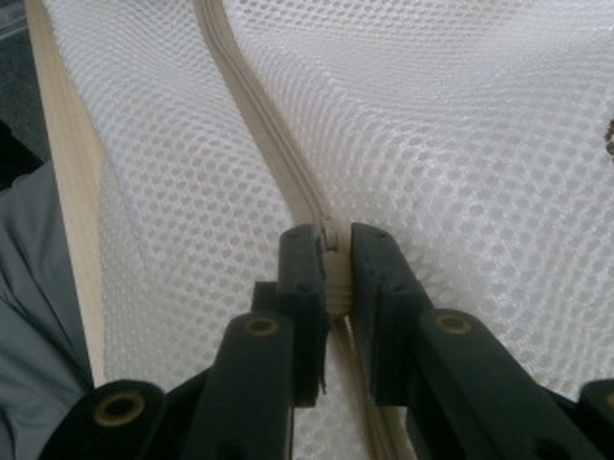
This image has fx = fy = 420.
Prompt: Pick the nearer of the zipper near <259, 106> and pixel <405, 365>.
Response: Checking the zipper near <259, 106> against pixel <405, 365>, the one with less depth is pixel <405, 365>.

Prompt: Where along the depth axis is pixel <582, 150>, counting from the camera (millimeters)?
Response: The camera is separated from pixel <582, 150> by 117 mm.

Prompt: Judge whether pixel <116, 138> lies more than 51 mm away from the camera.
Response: yes

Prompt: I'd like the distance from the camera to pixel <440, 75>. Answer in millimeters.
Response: Pixel <440, 75> appears at a camera distance of 143 mm.

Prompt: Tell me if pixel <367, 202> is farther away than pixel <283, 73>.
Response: no

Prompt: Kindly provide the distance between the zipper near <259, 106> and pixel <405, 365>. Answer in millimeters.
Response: Measured in 3D, the distance from the zipper near <259, 106> to pixel <405, 365> is 98 mm.

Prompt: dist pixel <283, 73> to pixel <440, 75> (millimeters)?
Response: A straight line from pixel <283, 73> to pixel <440, 75> would be 54 mm long.

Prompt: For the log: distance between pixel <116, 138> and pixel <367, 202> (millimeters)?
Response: The distance from pixel <116, 138> to pixel <367, 202> is 79 mm.

